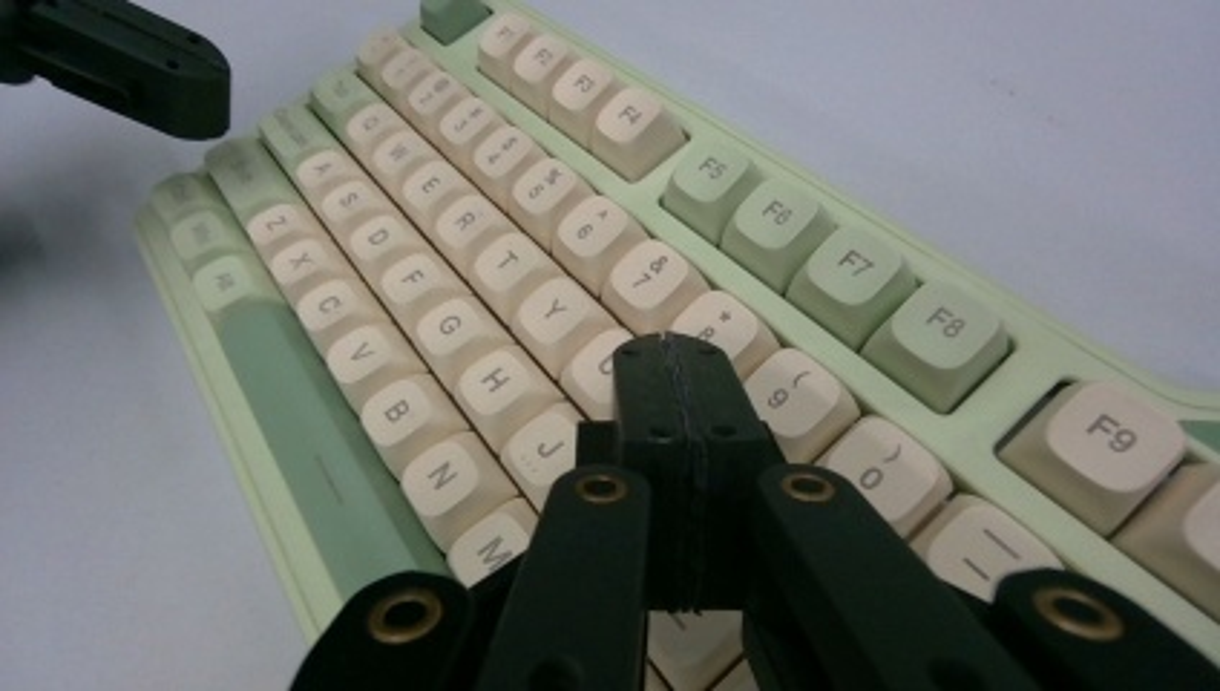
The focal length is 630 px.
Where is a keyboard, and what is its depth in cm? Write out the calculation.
Pixel: (481, 214)
Edge pixels: (168, 309), (1080, 338)
Apparent size = sqrt((1080 - 168)^2 + (338 - 309)^2) = 912 px
True size: about 21.2 cm
Depth = focal length * true size / apparent size = 630 * 21.2 / 912 = 14.6 cm
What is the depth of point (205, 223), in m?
0.176
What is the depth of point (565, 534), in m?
0.063
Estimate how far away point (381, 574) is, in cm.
11.2
